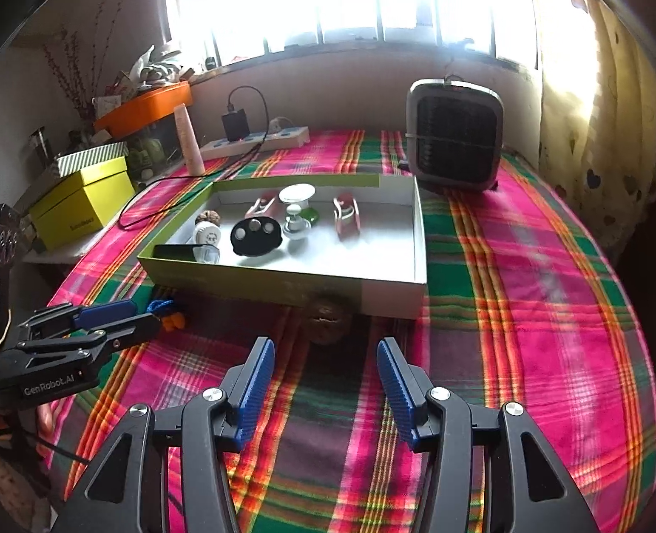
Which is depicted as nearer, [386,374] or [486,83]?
[386,374]

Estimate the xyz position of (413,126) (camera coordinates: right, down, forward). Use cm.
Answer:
(9.9, -16.5, 26.3)

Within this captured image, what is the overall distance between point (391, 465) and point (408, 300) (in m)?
0.10

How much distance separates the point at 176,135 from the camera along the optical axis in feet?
1.80

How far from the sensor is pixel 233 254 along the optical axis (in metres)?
0.24

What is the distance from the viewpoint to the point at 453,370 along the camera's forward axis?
0.14m

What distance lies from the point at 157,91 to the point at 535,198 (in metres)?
0.76

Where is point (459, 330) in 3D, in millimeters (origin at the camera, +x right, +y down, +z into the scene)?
(88, 42, 156)

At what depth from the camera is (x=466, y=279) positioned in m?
0.19

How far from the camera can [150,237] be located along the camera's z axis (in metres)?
0.29

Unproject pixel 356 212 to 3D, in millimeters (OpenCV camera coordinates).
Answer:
(26, -49, 234)

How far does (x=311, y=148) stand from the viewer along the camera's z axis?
44.7 centimetres

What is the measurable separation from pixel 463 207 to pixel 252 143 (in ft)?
1.35

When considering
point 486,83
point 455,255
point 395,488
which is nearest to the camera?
point 395,488

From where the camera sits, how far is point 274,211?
10.81 inches

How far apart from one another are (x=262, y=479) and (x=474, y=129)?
13.94 inches

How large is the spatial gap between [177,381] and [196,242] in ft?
0.44

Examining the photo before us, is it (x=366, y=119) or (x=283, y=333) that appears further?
(x=366, y=119)

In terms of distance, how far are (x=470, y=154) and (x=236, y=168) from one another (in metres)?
0.38

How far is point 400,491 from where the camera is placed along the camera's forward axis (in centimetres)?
9.0

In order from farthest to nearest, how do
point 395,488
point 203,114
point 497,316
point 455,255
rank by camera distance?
point 203,114 → point 455,255 → point 497,316 → point 395,488

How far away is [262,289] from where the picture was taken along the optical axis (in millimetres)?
178

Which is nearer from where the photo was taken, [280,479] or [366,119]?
[280,479]
